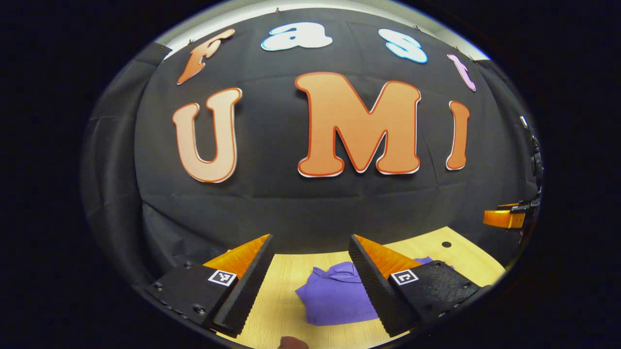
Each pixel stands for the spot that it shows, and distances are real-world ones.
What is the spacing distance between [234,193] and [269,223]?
0.167m

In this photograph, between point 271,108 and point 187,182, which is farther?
point 187,182

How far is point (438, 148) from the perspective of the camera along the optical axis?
1.284 feet

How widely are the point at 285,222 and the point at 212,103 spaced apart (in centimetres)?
50.0

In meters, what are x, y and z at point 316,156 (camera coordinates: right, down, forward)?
(0.015, -0.064, 0.407)

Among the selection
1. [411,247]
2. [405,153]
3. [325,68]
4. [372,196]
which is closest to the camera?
[325,68]

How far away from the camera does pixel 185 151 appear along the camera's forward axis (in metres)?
0.399

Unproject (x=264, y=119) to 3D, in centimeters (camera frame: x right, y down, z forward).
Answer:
(-12.2, -17.4, 37.4)

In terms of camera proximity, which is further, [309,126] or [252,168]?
[252,168]

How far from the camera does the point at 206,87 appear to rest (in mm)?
344

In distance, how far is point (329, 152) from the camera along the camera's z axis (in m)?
0.403

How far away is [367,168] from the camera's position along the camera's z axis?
42.2 cm

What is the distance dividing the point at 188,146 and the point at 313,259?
26.89 inches

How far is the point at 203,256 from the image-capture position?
1.849 feet

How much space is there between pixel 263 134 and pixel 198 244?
671 millimetres

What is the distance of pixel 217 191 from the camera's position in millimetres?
447

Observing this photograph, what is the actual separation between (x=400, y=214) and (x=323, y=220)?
0.981 feet

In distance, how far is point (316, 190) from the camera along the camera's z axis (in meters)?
0.451

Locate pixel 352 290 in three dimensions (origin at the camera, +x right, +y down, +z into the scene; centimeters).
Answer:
(13.6, 41.8, 36.0)

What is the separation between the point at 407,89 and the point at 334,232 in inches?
23.75

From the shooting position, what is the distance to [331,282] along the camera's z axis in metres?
0.412

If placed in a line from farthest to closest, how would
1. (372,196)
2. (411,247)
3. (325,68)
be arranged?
(411,247) → (372,196) → (325,68)
